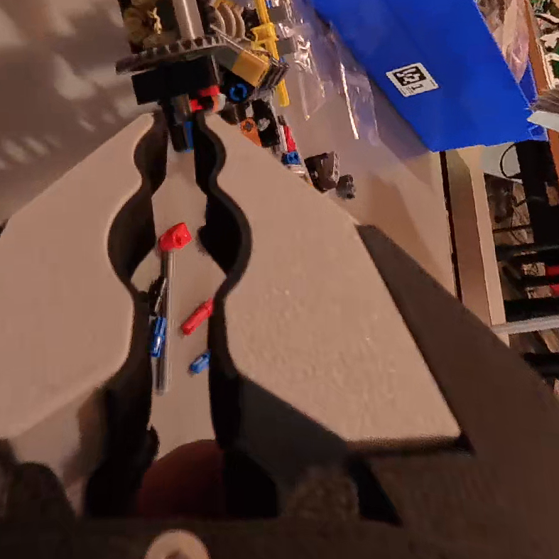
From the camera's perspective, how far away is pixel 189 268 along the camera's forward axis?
253mm

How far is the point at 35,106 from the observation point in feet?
0.618

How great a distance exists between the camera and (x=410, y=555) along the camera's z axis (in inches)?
2.31

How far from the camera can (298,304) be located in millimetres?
84

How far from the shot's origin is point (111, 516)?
20.0cm

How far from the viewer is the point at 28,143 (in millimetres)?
184

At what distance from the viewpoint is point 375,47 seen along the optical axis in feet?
1.501
